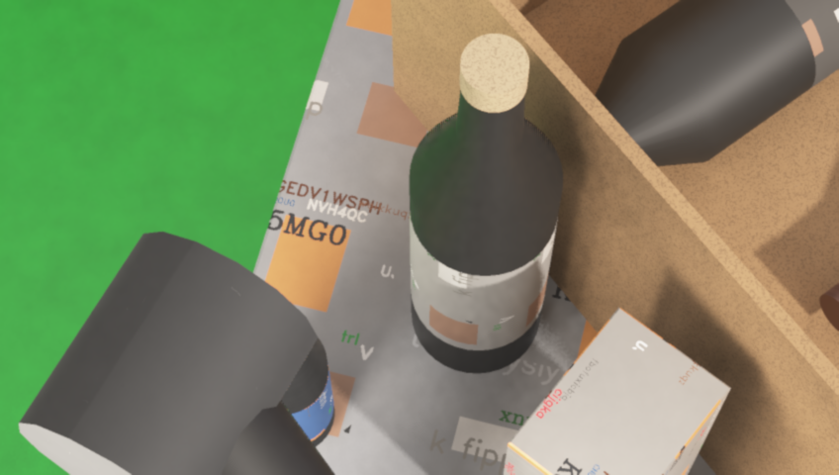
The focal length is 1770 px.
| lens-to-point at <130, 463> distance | 57.9 centimetres. |
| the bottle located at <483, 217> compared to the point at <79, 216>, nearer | The bottle located at <483, 217>. |
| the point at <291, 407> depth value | 93.3 centimetres. |
